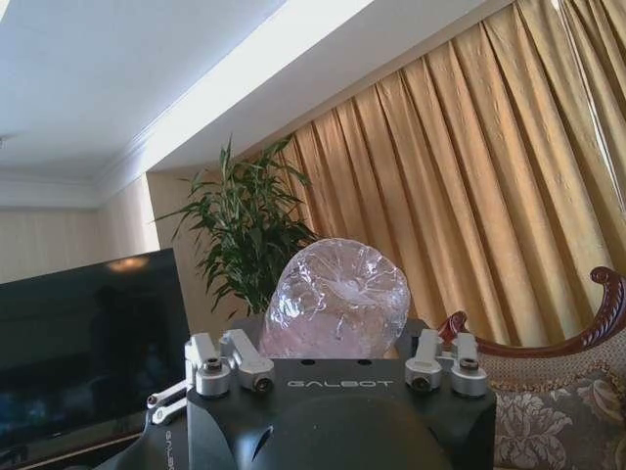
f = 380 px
The distance from the camera to the spot at pixel (128, 426) is 2.2 metres.
The camera sees the spot at pixel (591, 36) at a depth of 1.8 metres.
The distance of the spot at pixel (591, 36) from the spot at pixel (538, 209) is about 0.8 metres.
Between the spot at pixel (372, 165) and the spot at pixel (538, 209), the nearer to the camera turns out to be the spot at pixel (538, 209).
